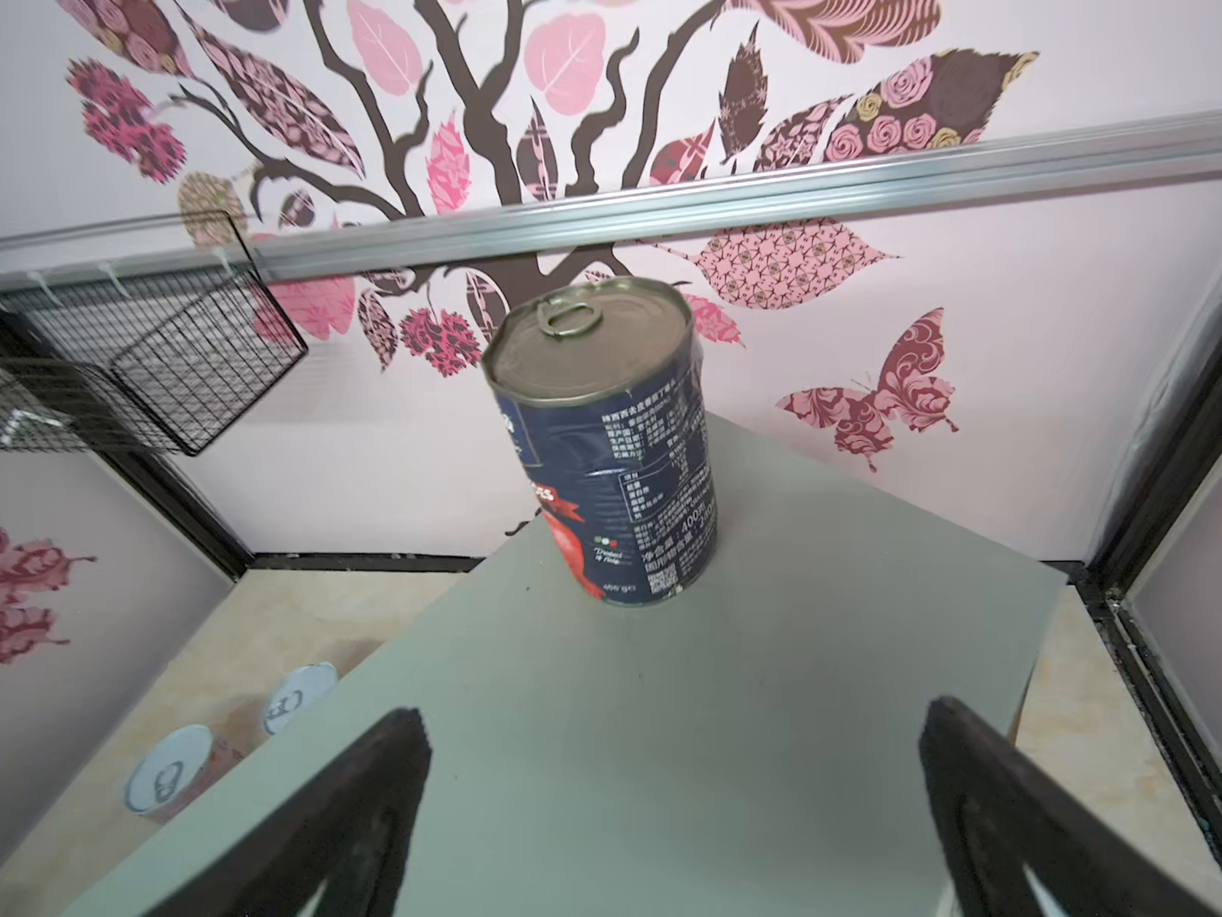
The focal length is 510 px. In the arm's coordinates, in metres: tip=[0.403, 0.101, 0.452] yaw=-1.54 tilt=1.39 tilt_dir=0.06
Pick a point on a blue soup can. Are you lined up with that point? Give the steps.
Blue soup can: pixel (593, 358)
Spot straight below the gripper: (713, 886)
Gap right in the image ≈ -0.022 m
Gap up in the image ≈ 0.104 m
Image right, in the arm's axes = (cos(yaw), sin(yaw)) = (cos(-1.54), sin(-1.54)) = (0.031, -1.000)
Image up, in the arm's axes = (-sin(yaw), cos(yaw)) = (1.000, 0.031)
Move = gap right × image right + gap up × image up = -0.022 × (0.031, -1.000) + 0.104 × (1.000, 0.031) = (0.103, 0.025) m
Goal = tip + move = (0.403, 0.101) + (0.103, 0.025) = (0.506, 0.126) m
Distance to move = √(0.103² + 0.025²) = 0.106 m
Lined up (within 0.02 m)? 0.106 ≥ 0.02, so no
